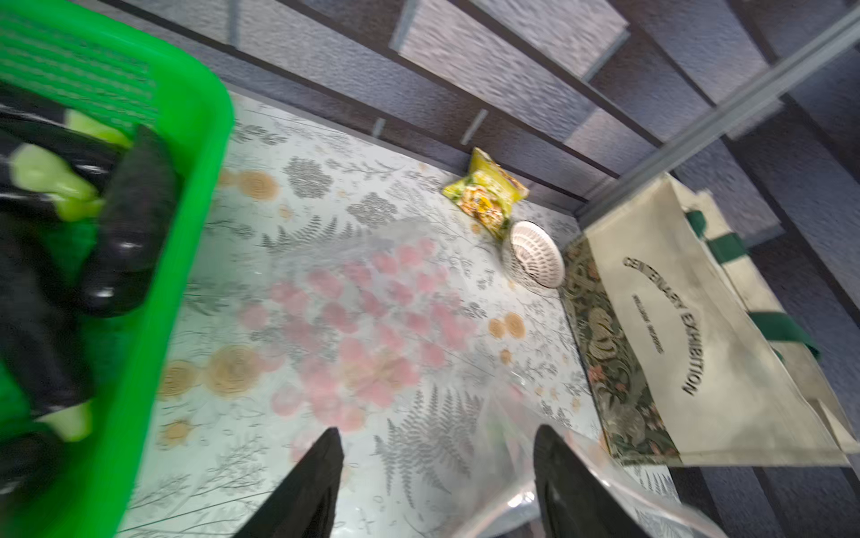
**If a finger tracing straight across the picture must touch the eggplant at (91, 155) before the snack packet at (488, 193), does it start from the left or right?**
Left.

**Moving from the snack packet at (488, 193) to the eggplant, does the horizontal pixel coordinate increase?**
No.

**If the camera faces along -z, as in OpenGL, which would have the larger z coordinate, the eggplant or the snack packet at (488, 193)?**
The eggplant.

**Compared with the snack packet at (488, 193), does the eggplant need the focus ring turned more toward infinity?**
No.

